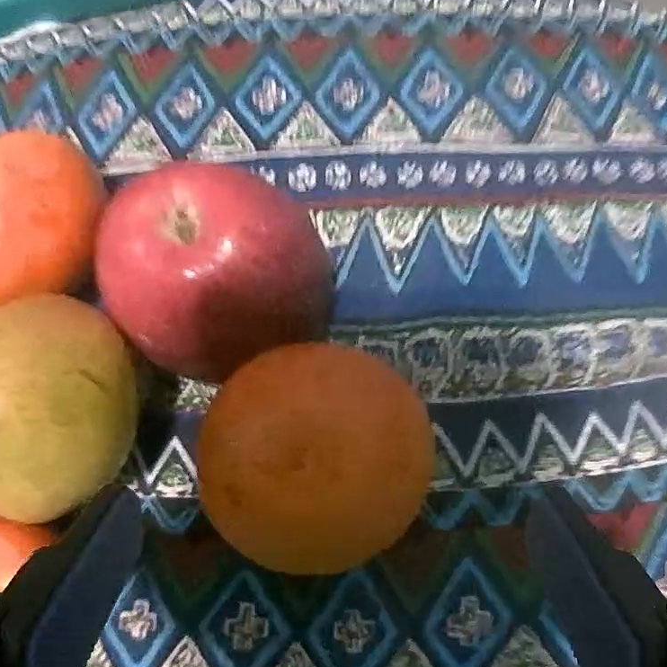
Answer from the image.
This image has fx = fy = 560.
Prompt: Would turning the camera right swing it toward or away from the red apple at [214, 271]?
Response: away from

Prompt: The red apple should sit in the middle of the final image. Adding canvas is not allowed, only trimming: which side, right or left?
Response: right

